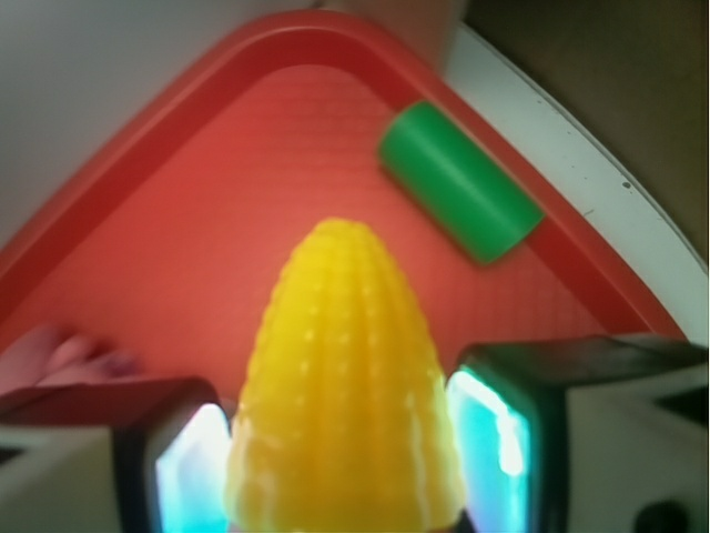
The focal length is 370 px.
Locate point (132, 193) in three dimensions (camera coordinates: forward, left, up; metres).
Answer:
(0.174, 0.100, 0.038)

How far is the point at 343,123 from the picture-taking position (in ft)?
0.554

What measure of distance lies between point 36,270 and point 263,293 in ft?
0.385

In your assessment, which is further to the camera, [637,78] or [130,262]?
[130,262]

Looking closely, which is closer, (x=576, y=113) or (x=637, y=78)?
(x=637, y=78)

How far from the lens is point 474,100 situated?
167 millimetres

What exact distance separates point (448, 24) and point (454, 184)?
0.065 metres

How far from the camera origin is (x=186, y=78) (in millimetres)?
166

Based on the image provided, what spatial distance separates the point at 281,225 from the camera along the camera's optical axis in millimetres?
167

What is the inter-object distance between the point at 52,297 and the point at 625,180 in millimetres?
280

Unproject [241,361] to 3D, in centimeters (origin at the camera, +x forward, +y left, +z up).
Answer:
(16.0, 4.2, -3.9)

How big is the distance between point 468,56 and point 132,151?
0.543 feet

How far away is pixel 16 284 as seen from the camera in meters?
0.170

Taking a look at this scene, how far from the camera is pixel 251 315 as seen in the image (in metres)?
0.163

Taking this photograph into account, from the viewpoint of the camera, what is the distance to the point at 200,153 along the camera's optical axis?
0.174 meters

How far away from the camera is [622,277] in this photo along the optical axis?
13.6cm

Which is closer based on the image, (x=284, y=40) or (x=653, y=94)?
(x=653, y=94)

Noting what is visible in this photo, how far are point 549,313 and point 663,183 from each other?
3.08 inches

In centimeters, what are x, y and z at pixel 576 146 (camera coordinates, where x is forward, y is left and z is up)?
(16.2, -11.1, 5.8)

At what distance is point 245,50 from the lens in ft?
0.538

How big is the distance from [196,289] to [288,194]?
0.199 ft
